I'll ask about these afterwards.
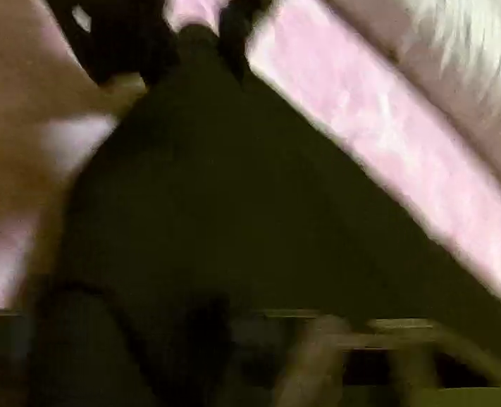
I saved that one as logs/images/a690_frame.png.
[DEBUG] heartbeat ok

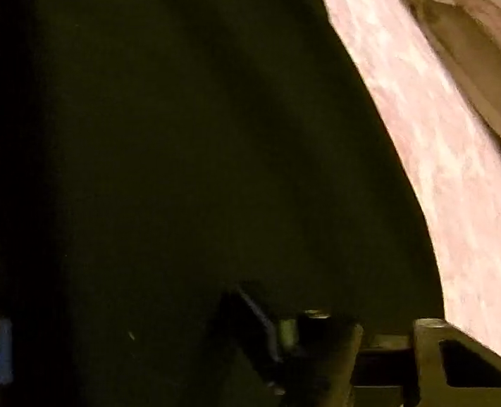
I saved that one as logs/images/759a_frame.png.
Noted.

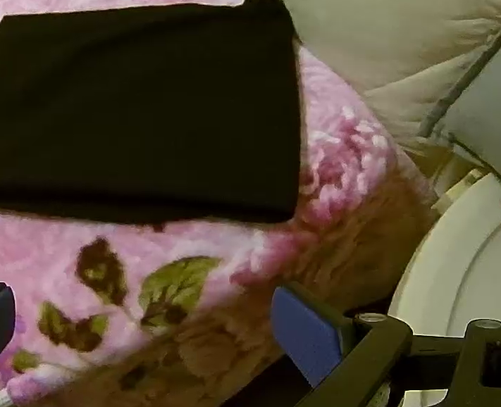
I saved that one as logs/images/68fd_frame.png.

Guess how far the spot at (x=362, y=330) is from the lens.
9.8 cm
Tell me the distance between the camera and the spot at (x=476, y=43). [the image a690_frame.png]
50.1 cm
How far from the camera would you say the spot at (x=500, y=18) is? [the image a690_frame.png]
52.2 cm
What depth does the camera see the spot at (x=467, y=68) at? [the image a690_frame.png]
51.1 cm
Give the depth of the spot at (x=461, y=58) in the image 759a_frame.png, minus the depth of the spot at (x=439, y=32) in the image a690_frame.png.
23.3 cm
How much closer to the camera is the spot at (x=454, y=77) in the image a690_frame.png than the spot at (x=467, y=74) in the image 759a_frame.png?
22.8 cm
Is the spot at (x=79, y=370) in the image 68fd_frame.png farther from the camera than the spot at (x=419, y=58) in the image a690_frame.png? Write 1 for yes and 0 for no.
0
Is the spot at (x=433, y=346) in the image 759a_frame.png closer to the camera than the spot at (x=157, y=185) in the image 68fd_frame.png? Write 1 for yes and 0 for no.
1
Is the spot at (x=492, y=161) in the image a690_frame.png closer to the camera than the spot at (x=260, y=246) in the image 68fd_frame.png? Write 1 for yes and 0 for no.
0
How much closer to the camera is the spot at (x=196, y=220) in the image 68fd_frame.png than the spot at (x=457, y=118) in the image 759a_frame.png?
18.8 cm
